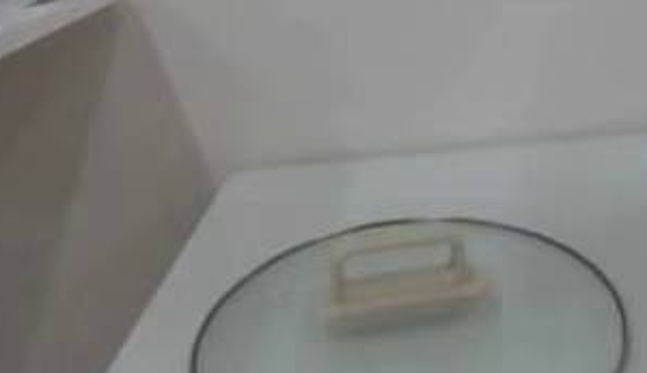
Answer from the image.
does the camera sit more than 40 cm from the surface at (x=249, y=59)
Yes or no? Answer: yes
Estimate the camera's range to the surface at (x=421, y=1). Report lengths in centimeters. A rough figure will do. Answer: 67 cm
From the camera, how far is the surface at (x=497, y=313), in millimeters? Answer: 458 mm
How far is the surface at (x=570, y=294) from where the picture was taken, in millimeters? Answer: 463 mm
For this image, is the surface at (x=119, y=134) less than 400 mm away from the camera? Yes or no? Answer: no
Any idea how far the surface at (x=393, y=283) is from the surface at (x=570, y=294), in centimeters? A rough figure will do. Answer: 12 cm
